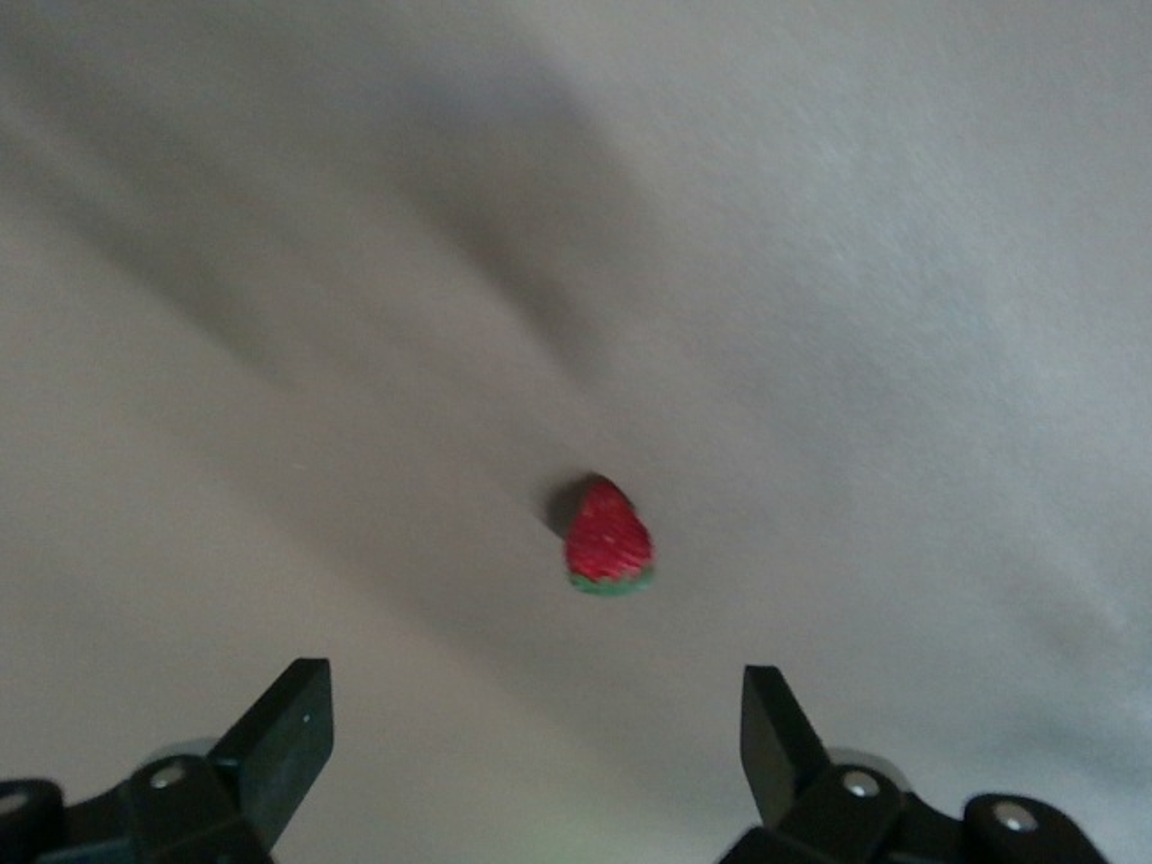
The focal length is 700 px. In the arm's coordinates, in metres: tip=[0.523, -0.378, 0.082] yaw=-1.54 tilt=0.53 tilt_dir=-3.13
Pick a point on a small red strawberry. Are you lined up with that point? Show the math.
Small red strawberry: pixel (609, 557)
Going straight down, the gripper lands at: (551, 468)
Error right in the picture ≈ 0.019 m
Error up in the picture ≈ -0.018 m
Picture right, in the arm's axes = (cos(yaw), sin(yaw)) = (cos(-1.54), sin(-1.54)) = (0.031, -1.000)
Picture up, in the arm's axes = (-sin(yaw), cos(yaw)) = (1.000, 0.031)
Move = error right × picture right + error up × picture up = 0.019 × (0.031, -1.000) + (-0.018) × (1.000, 0.031) = (-0.017, -0.020) m
Target = tip + move = (0.523, -0.378) + (-0.017, -0.020) = (0.506, -0.398) m
Length of the move = √((-0.017)² + (-0.020)²) = 0.026 m
Lined up (within 0.02 m)? 0.026 ≥ 0.02, so no
